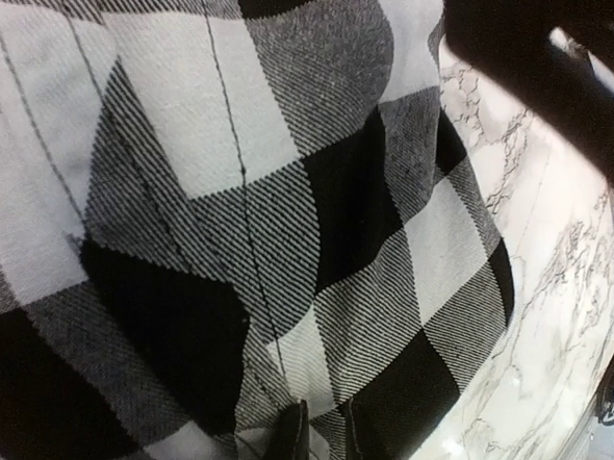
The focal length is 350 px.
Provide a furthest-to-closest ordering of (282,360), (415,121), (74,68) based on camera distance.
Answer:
(415,121) → (282,360) → (74,68)

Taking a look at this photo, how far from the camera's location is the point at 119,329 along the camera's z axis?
60mm

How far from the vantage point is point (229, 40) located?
2.62 inches

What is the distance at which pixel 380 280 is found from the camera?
0.097 m

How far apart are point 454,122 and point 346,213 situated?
0.109 metres

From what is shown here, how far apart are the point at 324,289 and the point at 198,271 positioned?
0.033 metres

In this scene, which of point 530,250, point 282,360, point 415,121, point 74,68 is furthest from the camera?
point 530,250

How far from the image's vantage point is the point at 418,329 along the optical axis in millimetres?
105

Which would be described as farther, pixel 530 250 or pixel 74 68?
pixel 530 250

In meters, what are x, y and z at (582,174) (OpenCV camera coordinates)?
(0.247, -0.052, 0.246)

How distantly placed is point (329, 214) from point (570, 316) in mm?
266

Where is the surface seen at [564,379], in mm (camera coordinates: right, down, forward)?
(221, 129, 226)

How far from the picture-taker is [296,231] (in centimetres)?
7.9

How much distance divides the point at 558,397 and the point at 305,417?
0.271 metres

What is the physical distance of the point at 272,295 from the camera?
3.08 inches

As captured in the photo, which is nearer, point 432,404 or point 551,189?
point 432,404

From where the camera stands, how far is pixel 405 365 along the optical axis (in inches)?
4.06

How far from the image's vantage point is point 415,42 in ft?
0.316

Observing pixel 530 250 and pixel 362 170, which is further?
pixel 530 250

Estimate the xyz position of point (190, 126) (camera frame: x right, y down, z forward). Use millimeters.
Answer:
(-23, -20, 64)

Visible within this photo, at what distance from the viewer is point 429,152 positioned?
11.0 centimetres

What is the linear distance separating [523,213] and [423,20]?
0.146m
